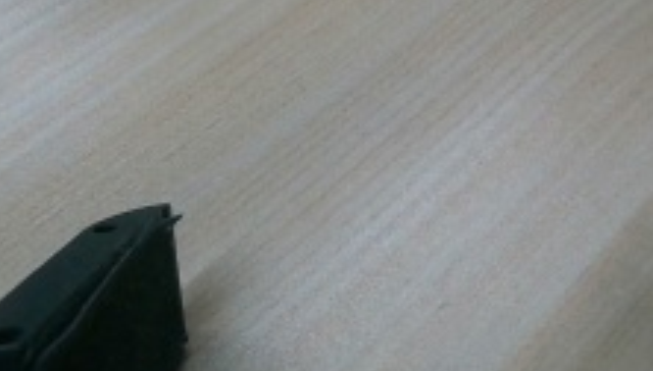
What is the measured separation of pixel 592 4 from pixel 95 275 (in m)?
0.116

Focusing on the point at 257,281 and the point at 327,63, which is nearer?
the point at 257,281

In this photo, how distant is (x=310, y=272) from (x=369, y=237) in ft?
0.039

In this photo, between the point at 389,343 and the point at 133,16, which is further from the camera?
the point at 133,16

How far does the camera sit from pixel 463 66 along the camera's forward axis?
129 mm

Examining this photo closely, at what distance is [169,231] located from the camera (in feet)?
0.281

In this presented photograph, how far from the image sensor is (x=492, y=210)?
112 millimetres

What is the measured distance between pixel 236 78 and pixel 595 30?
76mm

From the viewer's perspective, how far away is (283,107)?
12.7cm

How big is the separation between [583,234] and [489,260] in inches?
0.70

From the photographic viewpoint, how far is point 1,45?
0.459 ft

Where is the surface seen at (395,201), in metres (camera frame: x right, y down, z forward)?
(0.013, 0.003, 0.115)

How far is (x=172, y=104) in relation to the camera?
12.9 cm

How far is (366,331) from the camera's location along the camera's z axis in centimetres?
10.4

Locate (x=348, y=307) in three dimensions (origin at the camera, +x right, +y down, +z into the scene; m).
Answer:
(0.004, 0.020, 0.106)

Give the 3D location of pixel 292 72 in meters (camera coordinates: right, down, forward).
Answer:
(-0.007, -0.023, 0.131)

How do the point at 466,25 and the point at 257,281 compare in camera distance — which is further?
the point at 466,25

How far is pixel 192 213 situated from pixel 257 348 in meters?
0.028

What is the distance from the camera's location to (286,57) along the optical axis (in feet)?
0.437

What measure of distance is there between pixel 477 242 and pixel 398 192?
0.017 m

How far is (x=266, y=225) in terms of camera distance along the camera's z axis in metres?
0.115
